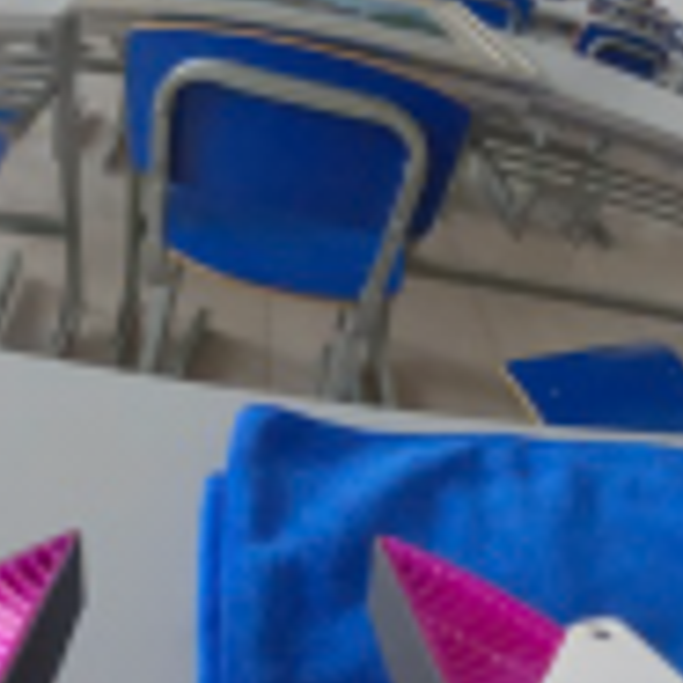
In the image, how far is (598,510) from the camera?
27.6 centimetres

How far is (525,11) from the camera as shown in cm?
161.2

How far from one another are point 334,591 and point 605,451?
6.80 inches

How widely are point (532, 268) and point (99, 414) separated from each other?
198.0 centimetres

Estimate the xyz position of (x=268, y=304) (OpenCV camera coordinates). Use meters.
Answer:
(-0.177, -0.089, 1.559)

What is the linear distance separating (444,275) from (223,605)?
1.310m

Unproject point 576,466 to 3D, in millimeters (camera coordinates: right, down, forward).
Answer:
(115, 61, 293)

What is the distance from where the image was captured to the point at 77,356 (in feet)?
4.221

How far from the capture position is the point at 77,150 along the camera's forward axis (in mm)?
1057

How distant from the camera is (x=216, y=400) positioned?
284 millimetres

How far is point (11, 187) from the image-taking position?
1.596 meters

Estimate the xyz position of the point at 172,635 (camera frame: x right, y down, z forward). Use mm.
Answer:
(-54, 102, 198)

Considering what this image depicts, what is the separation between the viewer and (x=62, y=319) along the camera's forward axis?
129.1 centimetres

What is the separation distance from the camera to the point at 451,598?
12.6 cm

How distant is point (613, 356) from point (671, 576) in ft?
2.645

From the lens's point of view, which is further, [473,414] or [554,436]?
[473,414]

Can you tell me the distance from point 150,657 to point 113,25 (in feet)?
2.405

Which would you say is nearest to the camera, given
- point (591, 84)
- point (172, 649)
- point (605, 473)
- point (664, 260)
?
point (172, 649)

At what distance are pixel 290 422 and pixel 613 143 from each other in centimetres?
84.8

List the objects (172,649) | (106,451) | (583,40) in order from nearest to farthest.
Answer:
(172,649), (106,451), (583,40)

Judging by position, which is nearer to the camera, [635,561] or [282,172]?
[635,561]

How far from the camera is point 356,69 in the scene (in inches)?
23.74

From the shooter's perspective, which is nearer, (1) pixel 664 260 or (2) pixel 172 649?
(2) pixel 172 649
